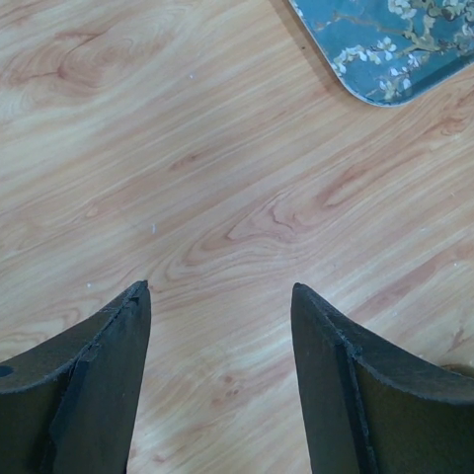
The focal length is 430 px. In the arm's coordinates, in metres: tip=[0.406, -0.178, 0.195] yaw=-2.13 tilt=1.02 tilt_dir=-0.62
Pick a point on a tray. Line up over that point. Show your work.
Tray: at (395, 43)
Spot straight below the gripper: (197, 292)
Gap right in the image ≈ 0.164 m
Gap up in the image ≈ 0.211 m
Image right, in the arm's axes = (cos(yaw), sin(yaw)) = (cos(-2.13), sin(-2.13)) = (-0.531, -0.848)
Image up, in the arm's axes = (-sin(yaw), cos(yaw)) = (0.848, -0.531)
Move = gap right · image right + gap up · image up = 0.164 · (-0.531, -0.848) + 0.211 · (0.848, -0.531) = (0.092, -0.251) m
Target = tip + move = (0.406, -0.178) + (0.092, -0.251) = (0.498, -0.429) m
Length of the move = √(0.092² + (-0.251)²) = 0.267 m
Lined up to begin with (within 0.02 m)? 0.267 ≥ 0.02, so no
